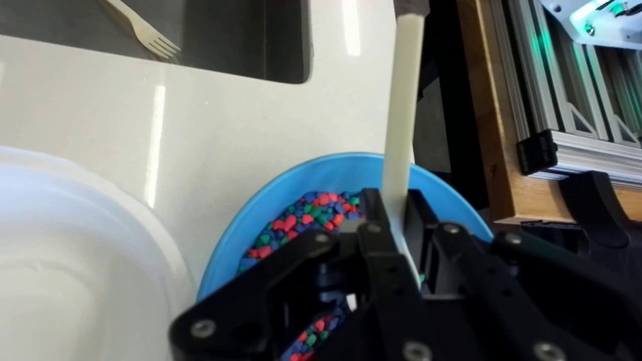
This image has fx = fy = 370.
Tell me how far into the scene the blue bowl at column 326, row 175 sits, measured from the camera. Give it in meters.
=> The camera sees the blue bowl at column 326, row 175 at a depth of 0.201 m.
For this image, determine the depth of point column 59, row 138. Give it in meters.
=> In camera coordinates, point column 59, row 138 has a depth of 0.205 m.
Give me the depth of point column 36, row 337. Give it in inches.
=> The estimated depth of point column 36, row 337 from the camera is 6.8 in.
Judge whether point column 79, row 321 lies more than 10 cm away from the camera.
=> Yes
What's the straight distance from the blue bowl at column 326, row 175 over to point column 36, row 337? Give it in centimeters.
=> Point column 36, row 337 lies at a distance from the blue bowl at column 326, row 175 of about 15.9 cm.
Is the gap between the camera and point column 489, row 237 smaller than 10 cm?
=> No
